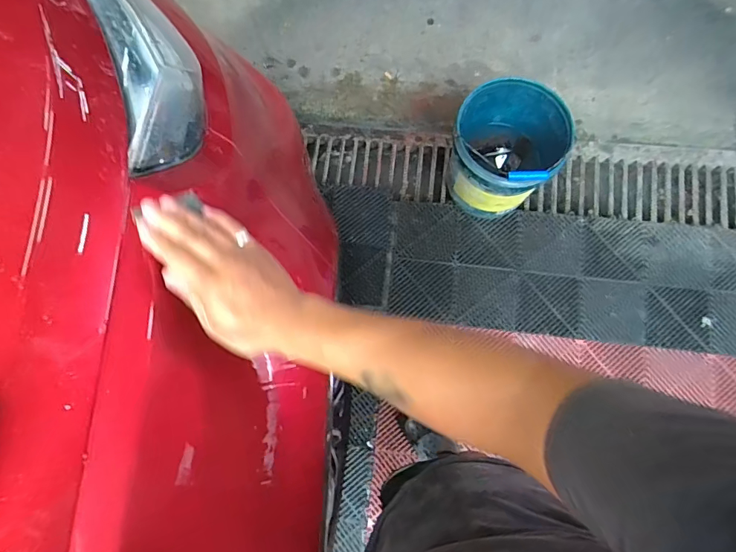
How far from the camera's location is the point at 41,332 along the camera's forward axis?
319 millimetres

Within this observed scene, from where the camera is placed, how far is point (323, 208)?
2.786 feet

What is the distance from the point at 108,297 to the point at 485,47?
5.614 feet

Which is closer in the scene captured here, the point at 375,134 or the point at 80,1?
the point at 80,1

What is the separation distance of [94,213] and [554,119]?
1.259 m

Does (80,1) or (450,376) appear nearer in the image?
(450,376)

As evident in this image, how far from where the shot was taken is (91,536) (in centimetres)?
31.9

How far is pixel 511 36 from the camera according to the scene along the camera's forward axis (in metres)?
1.630

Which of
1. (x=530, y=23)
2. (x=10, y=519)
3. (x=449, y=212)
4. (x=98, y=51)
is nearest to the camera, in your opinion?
(x=10, y=519)

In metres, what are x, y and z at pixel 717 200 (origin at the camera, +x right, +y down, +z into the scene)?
(1.274, -0.275, 1.548)

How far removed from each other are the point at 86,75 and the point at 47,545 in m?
0.409

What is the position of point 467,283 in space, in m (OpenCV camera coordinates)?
(0.326, 0.023, 1.381)

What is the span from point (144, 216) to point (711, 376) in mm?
1657

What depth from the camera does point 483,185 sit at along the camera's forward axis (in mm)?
1188

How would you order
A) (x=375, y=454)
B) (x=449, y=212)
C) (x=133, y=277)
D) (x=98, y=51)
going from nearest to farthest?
(x=133, y=277) < (x=98, y=51) < (x=375, y=454) < (x=449, y=212)

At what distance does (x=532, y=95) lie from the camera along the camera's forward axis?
1.218 m

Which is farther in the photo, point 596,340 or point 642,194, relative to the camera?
point 642,194

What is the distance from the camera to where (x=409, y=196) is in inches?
58.53

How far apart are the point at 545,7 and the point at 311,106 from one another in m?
0.967

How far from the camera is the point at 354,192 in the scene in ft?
4.796

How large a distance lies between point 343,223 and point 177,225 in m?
1.033

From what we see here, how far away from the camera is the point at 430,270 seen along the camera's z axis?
4.589 ft

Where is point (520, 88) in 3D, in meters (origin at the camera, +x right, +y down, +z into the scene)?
(0.435, -0.533, 1.208)
